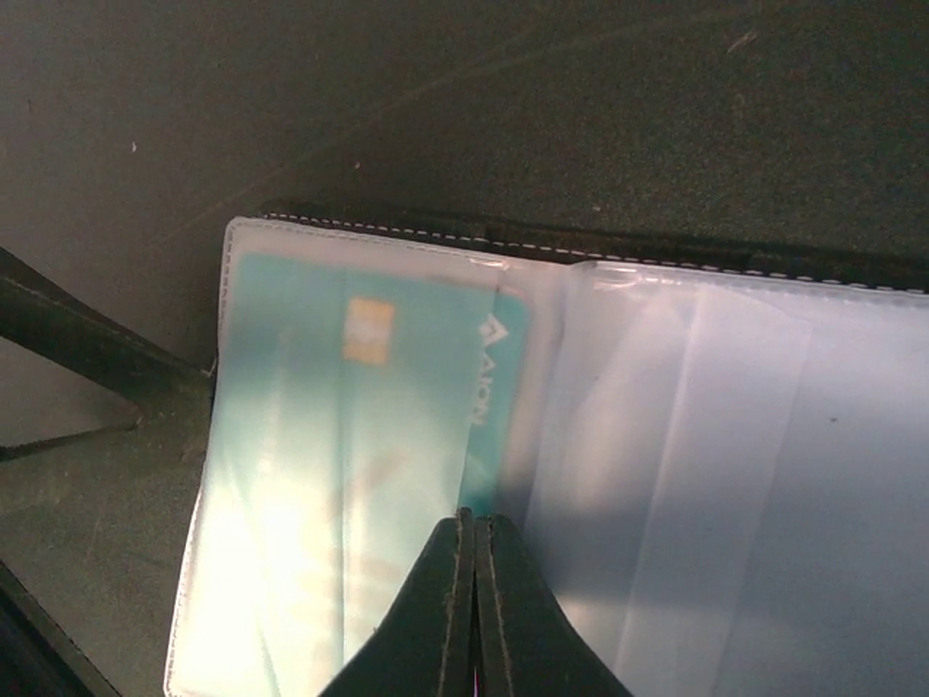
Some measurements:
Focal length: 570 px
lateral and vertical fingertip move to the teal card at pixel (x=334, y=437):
2.5 cm to the left / 1.3 cm up.
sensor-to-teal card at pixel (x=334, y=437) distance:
10.1 cm.
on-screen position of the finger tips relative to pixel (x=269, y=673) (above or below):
Above.
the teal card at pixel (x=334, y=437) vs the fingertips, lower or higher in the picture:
Higher.
